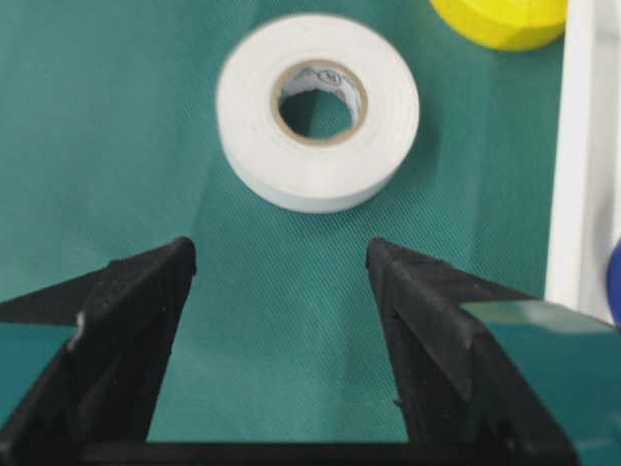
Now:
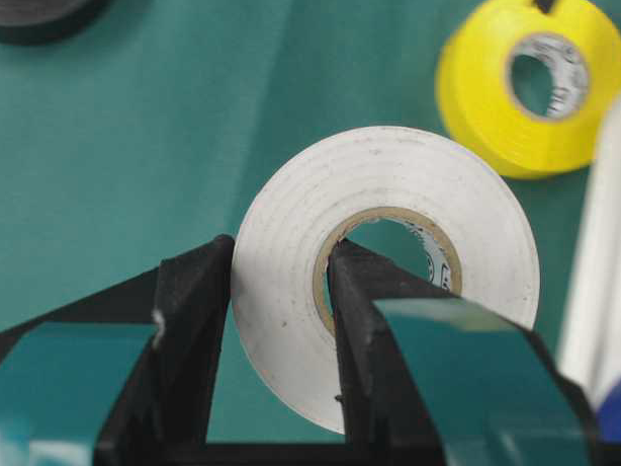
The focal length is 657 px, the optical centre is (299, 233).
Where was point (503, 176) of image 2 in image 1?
[492, 46]
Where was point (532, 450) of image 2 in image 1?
on the gripper
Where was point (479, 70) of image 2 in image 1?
out of view
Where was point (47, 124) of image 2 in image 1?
[69, 7]
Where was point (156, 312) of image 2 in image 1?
on the gripper
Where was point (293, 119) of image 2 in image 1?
[291, 0]
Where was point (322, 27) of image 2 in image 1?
out of view
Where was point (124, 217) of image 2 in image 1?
[137, 81]
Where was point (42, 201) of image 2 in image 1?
[64, 69]
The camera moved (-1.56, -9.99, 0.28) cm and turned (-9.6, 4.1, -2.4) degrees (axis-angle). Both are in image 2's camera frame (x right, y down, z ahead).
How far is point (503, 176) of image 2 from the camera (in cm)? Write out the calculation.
Match in image 1: (492, 46)
Lens distortion: small
With the camera's turn undone = (492, 46) rotated by (9.6, -4.1, 2.4) degrees = (463, -67)
Parallax in y = -67 - 176 = -243 px
Pixels from centre = -67 - 233 = -300 px
Depth = (focal length * move down - pixels from centre * move ahead) / parallax = (657 * (-9.99) - (-300) * 0.28) / (-243) = (-6563.43 - (-84)) / (-243) = -6479.43 / (-243) = 26.7 cm
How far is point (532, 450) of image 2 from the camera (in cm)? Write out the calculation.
Match in image 1: it moves with the camera, so can't triangulate
Depth: about 7.8 cm
